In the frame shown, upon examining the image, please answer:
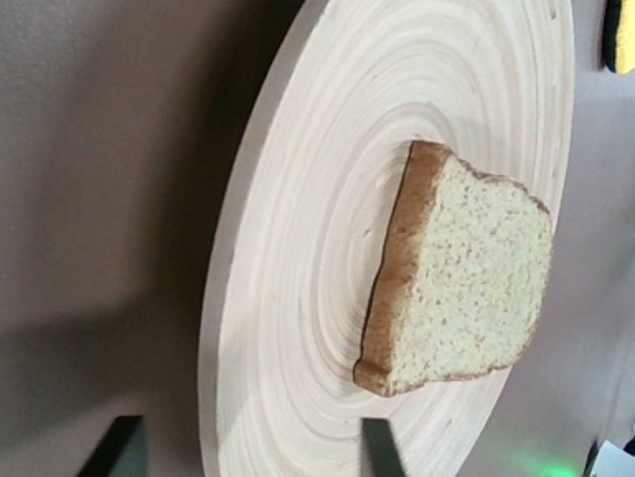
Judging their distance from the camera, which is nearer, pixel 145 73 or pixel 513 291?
pixel 145 73

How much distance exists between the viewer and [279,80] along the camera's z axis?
16.5 cm

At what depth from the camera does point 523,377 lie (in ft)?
2.121

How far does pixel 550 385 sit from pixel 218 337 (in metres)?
0.669

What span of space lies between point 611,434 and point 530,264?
1.208 metres

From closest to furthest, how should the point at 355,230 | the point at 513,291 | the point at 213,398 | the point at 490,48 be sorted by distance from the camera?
the point at 213,398 → the point at 355,230 → the point at 490,48 → the point at 513,291

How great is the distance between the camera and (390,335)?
0.296 meters

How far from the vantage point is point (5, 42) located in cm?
14.8

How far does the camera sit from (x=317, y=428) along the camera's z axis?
27.5 centimetres

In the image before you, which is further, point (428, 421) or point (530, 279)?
point (530, 279)

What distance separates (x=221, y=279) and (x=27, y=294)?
54 millimetres

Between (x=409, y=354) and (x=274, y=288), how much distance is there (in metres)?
0.108

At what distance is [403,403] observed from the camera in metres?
0.335

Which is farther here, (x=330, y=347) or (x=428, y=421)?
(x=428, y=421)

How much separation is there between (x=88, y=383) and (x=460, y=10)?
214mm

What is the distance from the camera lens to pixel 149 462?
226 millimetres

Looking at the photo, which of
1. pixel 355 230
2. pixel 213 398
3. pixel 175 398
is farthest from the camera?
pixel 355 230

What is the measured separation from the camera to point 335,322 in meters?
0.280

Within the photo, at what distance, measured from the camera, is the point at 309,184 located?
23.1cm

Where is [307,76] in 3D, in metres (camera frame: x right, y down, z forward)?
(-0.003, -0.044, 0.173)

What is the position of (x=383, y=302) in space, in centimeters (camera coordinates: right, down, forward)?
(3.0, 3.0, 29.9)

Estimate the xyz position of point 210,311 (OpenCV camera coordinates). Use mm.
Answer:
(-28, 19, 166)

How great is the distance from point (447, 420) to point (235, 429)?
0.678 feet
